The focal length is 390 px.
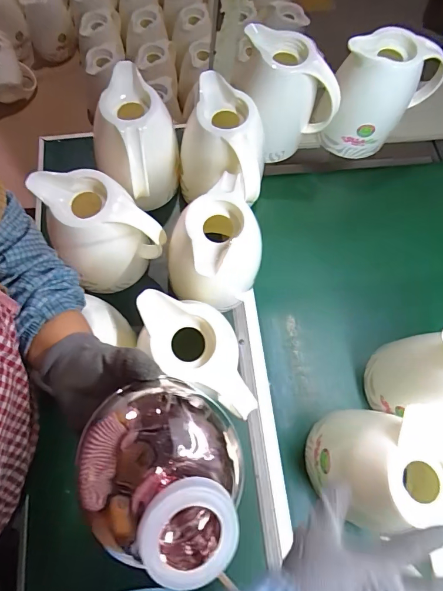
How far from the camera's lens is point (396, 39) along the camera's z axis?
2.021 ft

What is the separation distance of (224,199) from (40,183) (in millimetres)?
246

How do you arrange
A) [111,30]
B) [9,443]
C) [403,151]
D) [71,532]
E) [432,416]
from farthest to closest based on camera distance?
[111,30]
[403,151]
[71,532]
[432,416]
[9,443]

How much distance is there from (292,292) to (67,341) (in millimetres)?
461

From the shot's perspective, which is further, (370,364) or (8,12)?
(8,12)

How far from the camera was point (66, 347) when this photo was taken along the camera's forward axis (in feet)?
1.184

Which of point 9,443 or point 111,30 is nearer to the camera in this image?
point 9,443

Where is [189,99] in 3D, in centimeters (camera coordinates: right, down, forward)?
(-9.9, -60.4, 113.3)

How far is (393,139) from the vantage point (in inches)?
31.88

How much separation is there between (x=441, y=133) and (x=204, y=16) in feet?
2.566

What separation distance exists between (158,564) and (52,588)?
0.424 m

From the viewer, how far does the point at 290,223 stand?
743 mm

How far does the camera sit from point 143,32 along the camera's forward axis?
1.136 meters

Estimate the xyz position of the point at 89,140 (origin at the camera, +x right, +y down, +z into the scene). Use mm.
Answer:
(-259, -304, 712)

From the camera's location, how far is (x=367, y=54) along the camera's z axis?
24.52 inches

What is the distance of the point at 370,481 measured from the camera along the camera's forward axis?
468mm

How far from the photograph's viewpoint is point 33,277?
366mm

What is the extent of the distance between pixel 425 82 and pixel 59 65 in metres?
1.126

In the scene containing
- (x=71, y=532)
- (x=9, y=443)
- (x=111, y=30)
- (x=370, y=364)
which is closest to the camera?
(x=9, y=443)

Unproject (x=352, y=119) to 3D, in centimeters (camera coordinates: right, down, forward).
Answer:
(25.1, -34.2, 74.3)

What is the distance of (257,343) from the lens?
77.7cm

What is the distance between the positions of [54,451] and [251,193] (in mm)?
477

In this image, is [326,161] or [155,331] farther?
[326,161]
